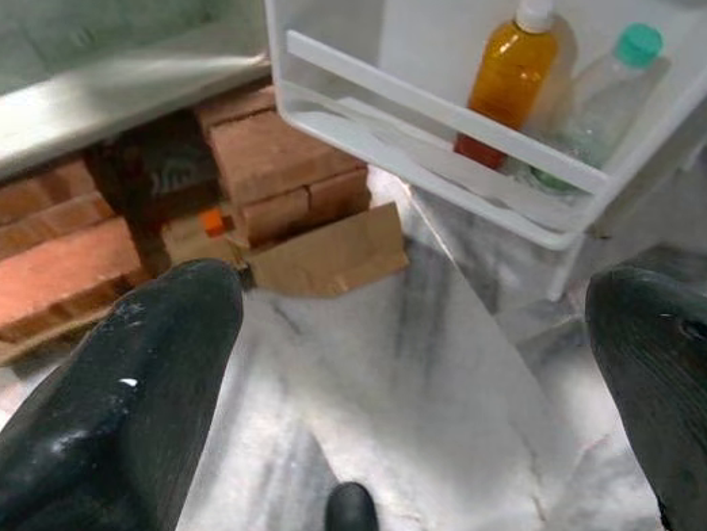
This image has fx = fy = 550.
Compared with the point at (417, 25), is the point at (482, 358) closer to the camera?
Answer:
no
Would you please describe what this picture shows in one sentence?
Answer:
Two dark gripper fingers frame a marble floor, with two bottles standing in a white door shelf at the upper right and stacked bricks with a piece of cardboard at the left.
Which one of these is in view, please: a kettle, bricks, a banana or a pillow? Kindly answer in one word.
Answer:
Bricks
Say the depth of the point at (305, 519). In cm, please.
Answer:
70
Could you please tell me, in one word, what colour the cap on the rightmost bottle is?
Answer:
Green
